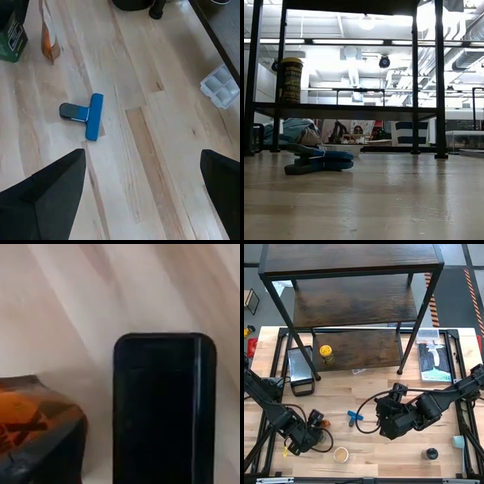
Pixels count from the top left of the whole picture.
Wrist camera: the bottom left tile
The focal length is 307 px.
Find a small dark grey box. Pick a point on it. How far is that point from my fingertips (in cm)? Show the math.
Where the fingertips would meet: pixel (167, 427), depth ≈ 11.0 cm
Small dark grey box: pixel (163, 423), depth ≈ 9.1 cm
Ahead = object depth - fingertip depth = 9.1 - 11.0 = -1.9 cm
Right of the fingertips ≈ -0.3 cm
Down from the fingertips ≈ -0.4 cm
Distance = √(ahead² + right² + down²) = √((-1.9)² + (-0.3)² + (-0.4)²) = 2.0 cm
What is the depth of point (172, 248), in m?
0.17
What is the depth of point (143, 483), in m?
0.09
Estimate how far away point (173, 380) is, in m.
0.09
